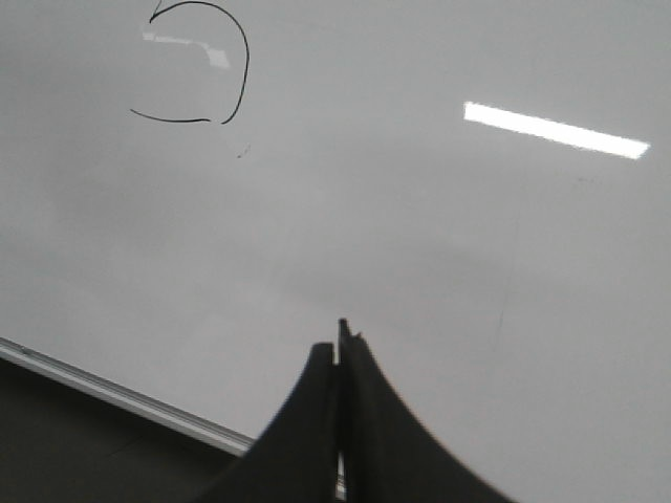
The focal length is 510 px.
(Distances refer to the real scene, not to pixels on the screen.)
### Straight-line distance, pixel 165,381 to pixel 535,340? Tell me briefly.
Looks like 278 millimeters.

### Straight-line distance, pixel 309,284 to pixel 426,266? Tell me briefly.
Looks like 82 millimeters.

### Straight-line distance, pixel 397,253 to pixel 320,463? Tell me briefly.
Looks like 277 millimeters.

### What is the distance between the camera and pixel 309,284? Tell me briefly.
Depth: 362 millimeters.

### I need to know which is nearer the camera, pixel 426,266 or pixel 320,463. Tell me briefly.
Should be pixel 320,463.

